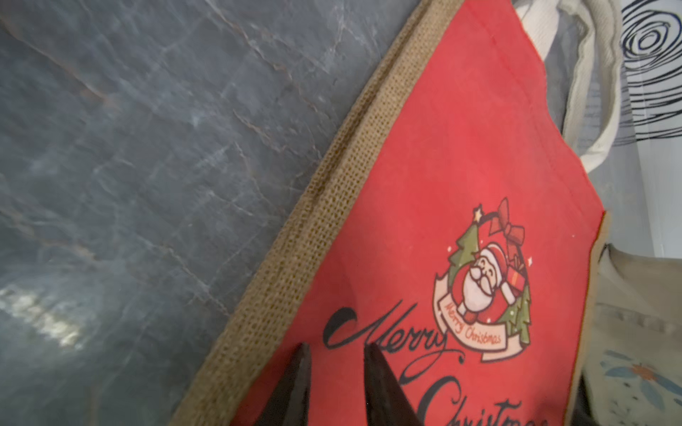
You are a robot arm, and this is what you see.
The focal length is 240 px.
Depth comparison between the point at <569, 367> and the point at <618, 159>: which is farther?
The point at <618, 159>
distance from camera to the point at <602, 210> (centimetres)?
Approximately 25.3 cm
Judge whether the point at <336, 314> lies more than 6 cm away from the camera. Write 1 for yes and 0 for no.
1
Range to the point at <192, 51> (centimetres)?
Approximately 8.4 cm
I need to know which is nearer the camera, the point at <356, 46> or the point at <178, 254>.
The point at <178, 254>
